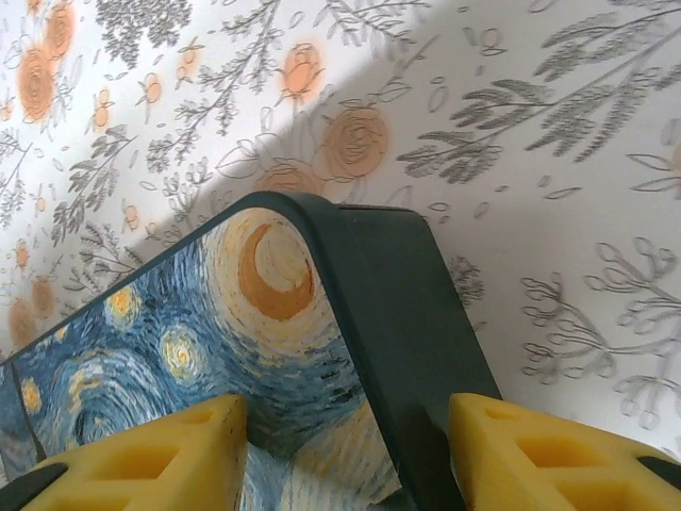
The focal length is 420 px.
The surface at (396, 248) or the surface at (206, 91), which one's closer? -> the surface at (396, 248)
How far away does the surface at (153, 80) sit from the point where this was shot in cm? -> 21.1 centimeters
Please estimate how far the surface at (534, 183) lies from the surface at (466, 473). Answer in cm. -> 8.7 centimeters
I'd like the distance from the camera to the surface at (170, 351). Answer in cm. -> 10.6 centimeters
